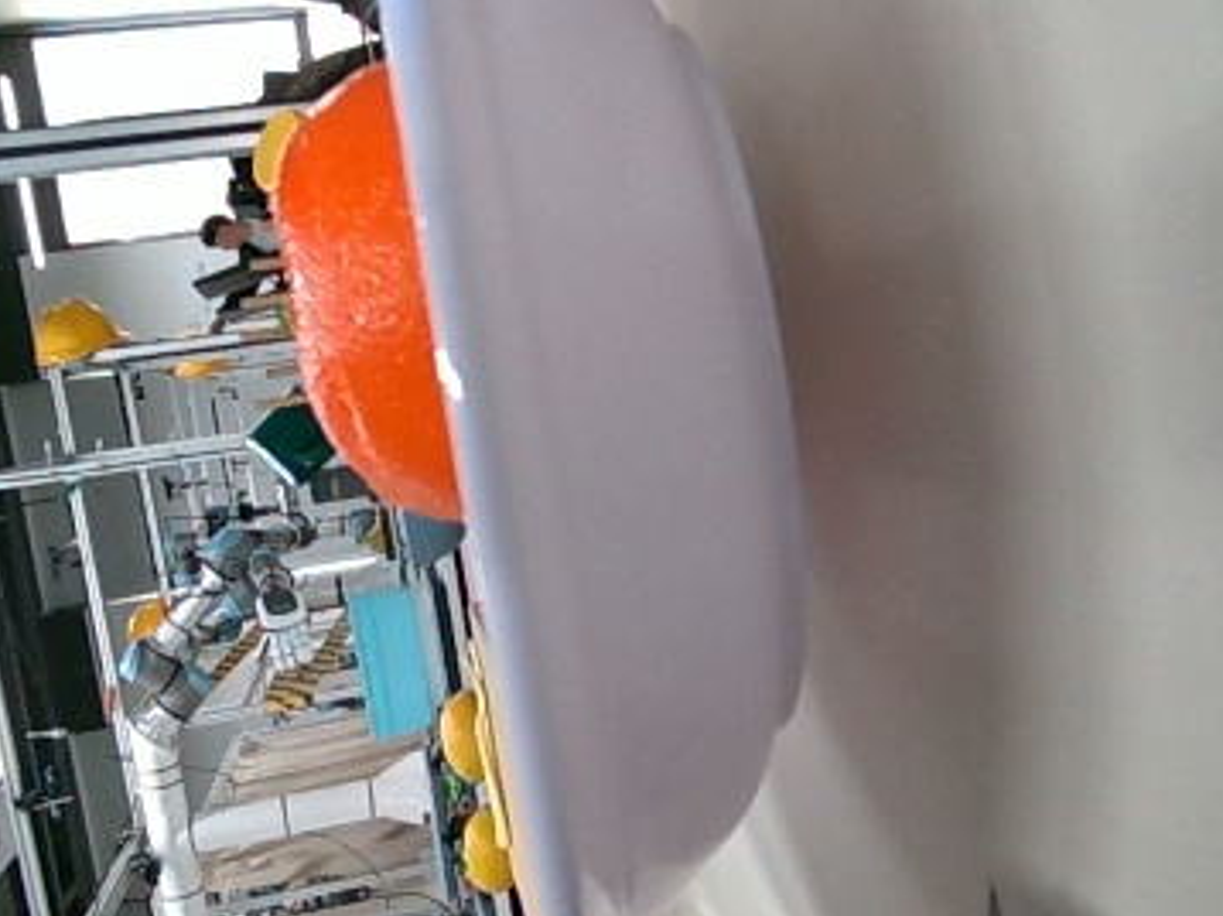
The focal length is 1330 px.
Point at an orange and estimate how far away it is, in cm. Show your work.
Location: (356, 309)
Endpoints: (321, 105), (387, 503)
Apparent size = √((387 − 321)² + (503 − 105)²) = 403 px
Actual size ≈ 5.5 cm
Depth = focal length × actual size / apparent size = 1330 × 5.5 / 403 = 18.2 cm
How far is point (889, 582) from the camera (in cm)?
19.0
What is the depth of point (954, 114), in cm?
14.7
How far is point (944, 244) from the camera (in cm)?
15.5
